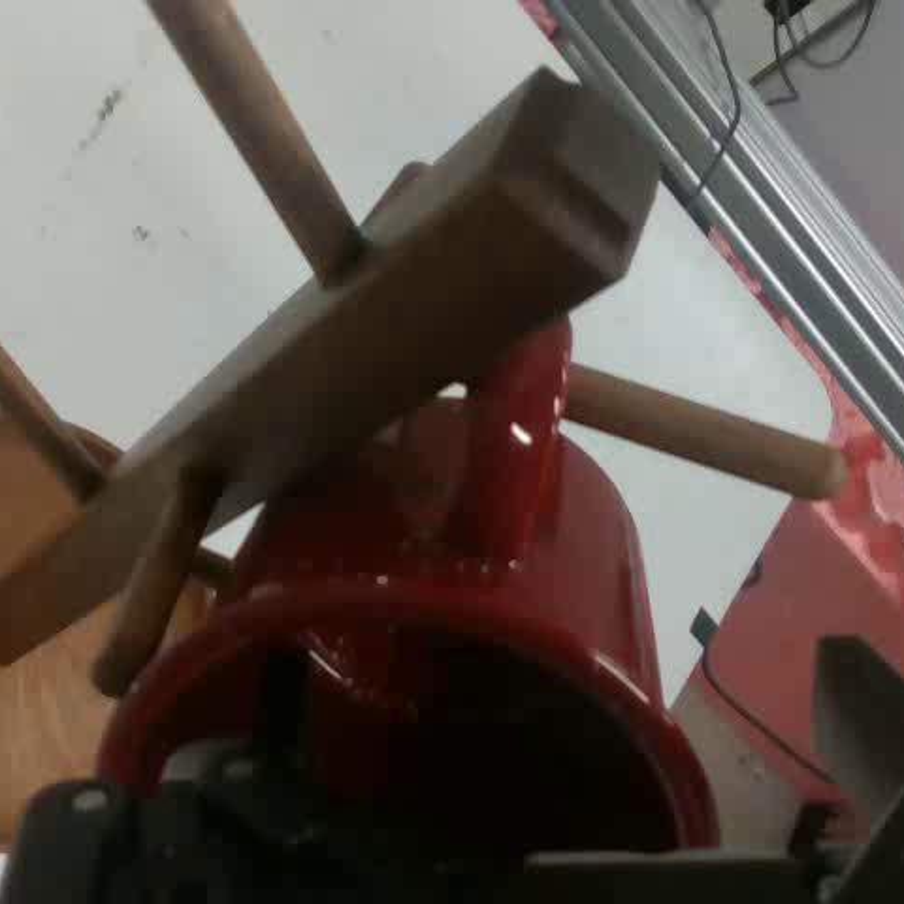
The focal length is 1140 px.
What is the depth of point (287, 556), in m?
0.187
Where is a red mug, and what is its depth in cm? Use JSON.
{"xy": [452, 569], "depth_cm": 17.3}
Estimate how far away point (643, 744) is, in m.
0.170
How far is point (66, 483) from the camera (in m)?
0.277
